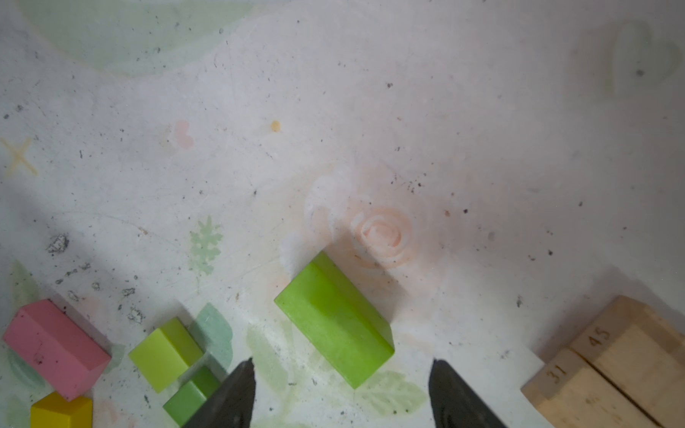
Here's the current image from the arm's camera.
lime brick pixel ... (334, 319)
